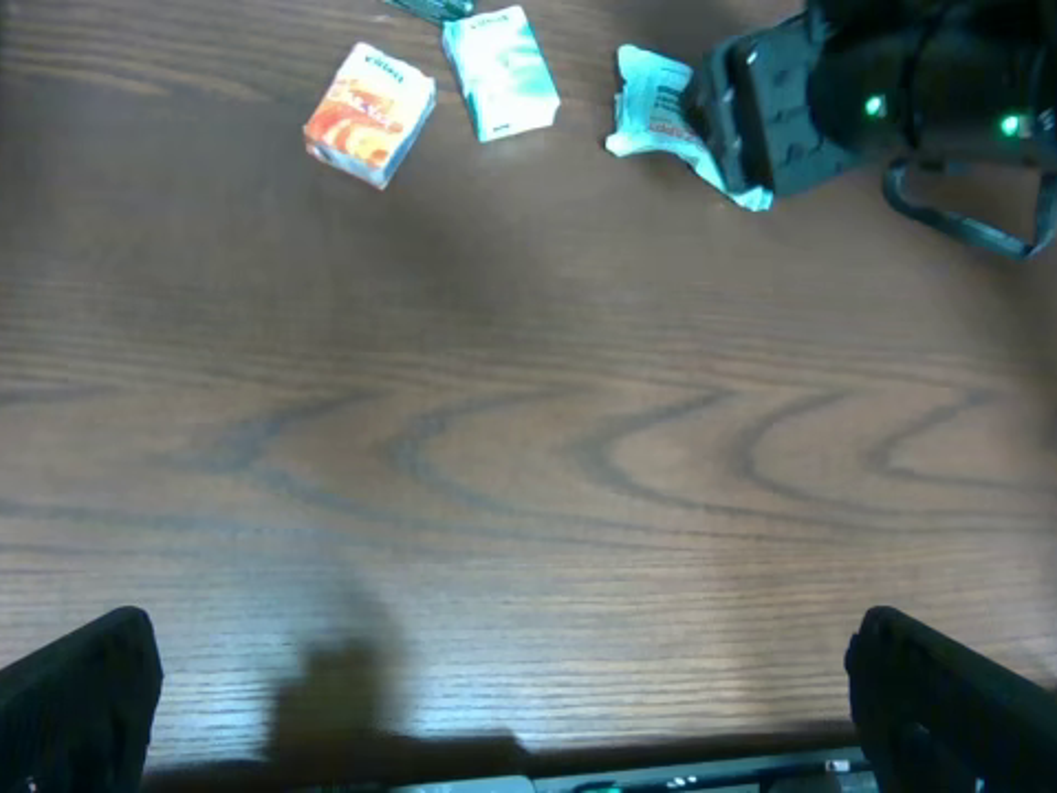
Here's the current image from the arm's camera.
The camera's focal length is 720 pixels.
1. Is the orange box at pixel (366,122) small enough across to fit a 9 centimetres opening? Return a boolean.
true
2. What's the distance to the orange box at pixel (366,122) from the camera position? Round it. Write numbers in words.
forty-one centimetres
